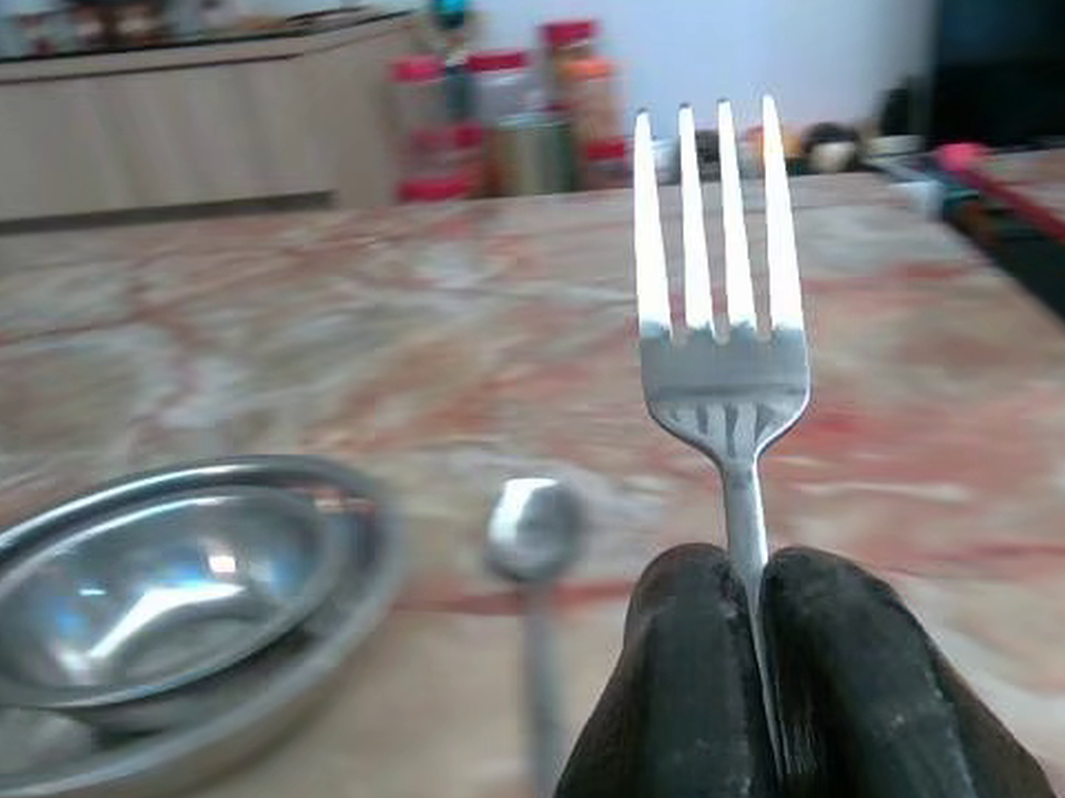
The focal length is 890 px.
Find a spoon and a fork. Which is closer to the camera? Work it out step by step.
Spoon: at (538, 519), depth ≈ 40.3 cm
Fork: at (735, 391), depth ≈ 12.3 cm
Compare the depths: 12.3 < 40.3
Closer: fork
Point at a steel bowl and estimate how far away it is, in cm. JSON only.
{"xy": [158, 592], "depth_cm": 33.8}
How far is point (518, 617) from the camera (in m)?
0.344
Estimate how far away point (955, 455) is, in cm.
43.3
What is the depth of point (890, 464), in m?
0.428
